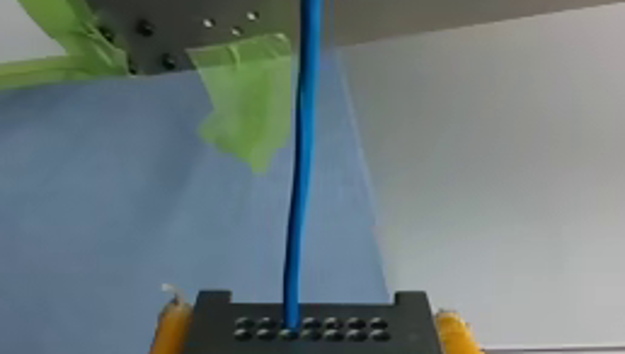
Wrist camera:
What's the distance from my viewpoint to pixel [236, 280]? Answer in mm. 735
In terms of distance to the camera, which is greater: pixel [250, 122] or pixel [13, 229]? pixel [13, 229]
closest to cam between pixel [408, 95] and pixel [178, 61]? pixel [178, 61]
